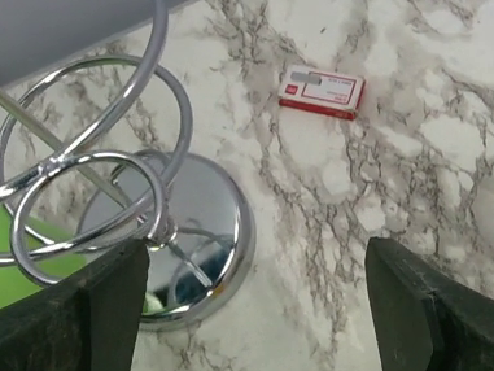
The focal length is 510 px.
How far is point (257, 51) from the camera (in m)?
0.49
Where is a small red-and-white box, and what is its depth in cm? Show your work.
Pixel: (331, 94)
Edges: (282, 83), (359, 99)
Span in pixels = √((359 - 282)² + (99 - 83)²) = 79 px
True span ≈ 7.0 cm
Depth = focal length × true span / span in pixels = 510 × 7.0 / 79 = 45.2 cm
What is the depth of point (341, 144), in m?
0.44
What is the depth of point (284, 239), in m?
0.41
